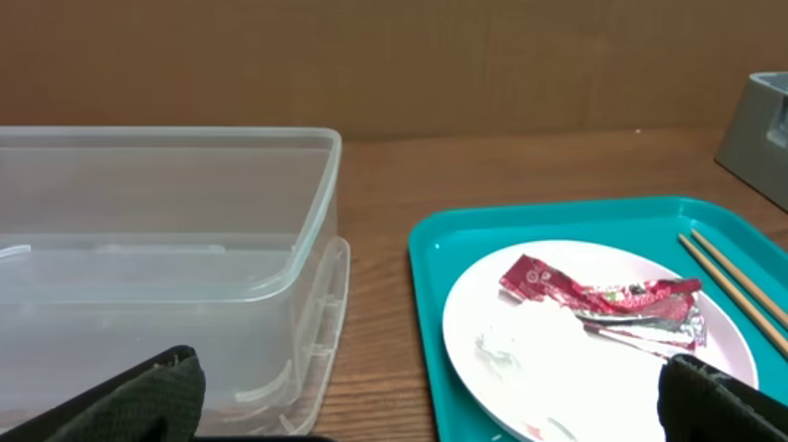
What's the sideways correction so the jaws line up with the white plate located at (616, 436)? right 0.099 metres
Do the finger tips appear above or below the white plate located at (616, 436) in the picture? above
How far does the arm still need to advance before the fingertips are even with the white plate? 0.103 metres
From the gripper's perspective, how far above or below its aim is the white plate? down 0.152 metres
